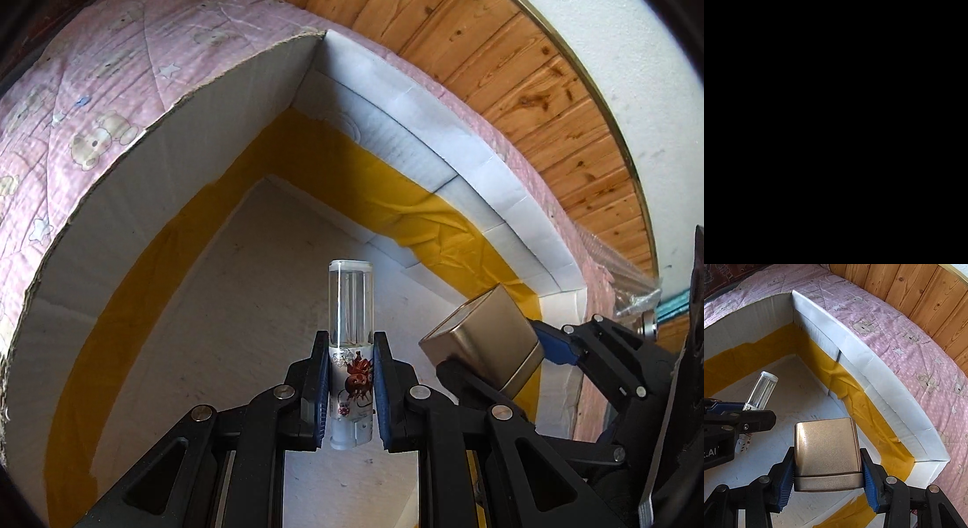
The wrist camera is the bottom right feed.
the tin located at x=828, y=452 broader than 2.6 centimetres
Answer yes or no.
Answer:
Yes.
